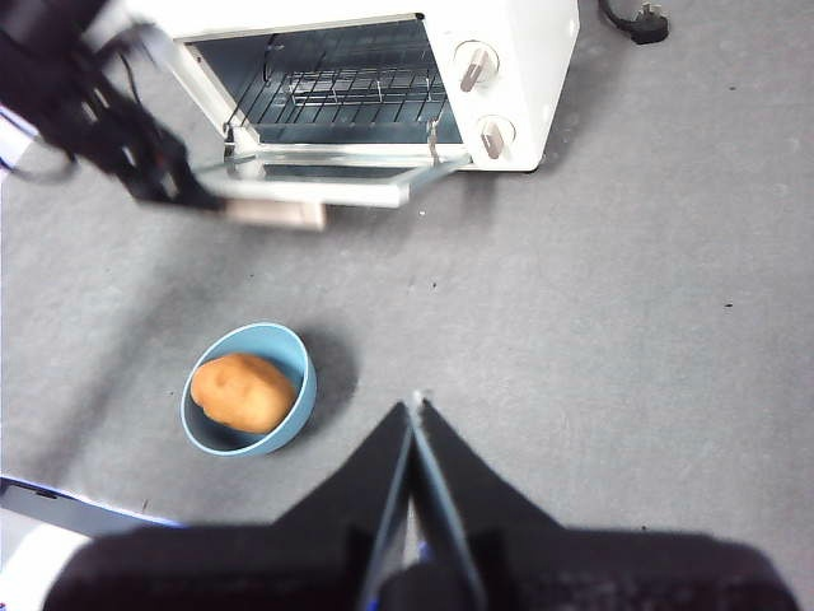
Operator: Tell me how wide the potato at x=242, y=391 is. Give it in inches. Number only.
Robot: 2.4
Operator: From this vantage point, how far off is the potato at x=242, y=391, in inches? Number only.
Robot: 18.8
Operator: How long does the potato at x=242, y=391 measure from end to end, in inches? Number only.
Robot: 3.4
